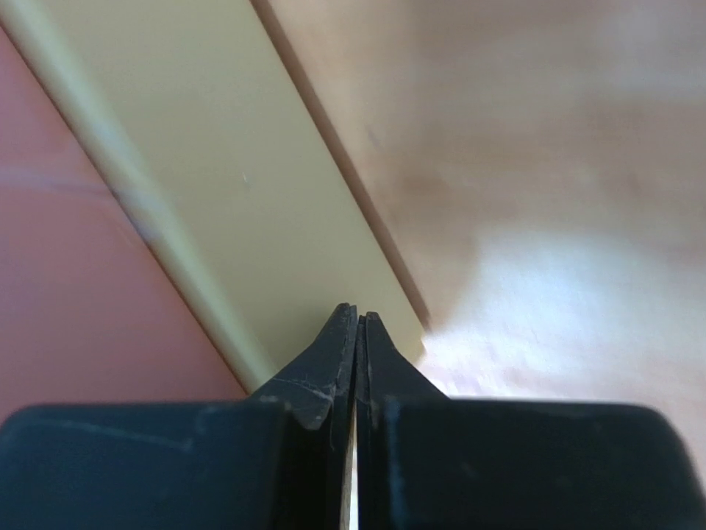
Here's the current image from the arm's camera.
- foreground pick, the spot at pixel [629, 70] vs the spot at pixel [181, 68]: the spot at pixel [629, 70]
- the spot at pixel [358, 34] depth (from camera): 5.5 inches
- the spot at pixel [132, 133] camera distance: 4.6 inches
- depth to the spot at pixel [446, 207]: 6.0 inches
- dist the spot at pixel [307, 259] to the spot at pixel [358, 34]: 2.7 inches
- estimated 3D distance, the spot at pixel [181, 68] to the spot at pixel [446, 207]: 3.4 inches
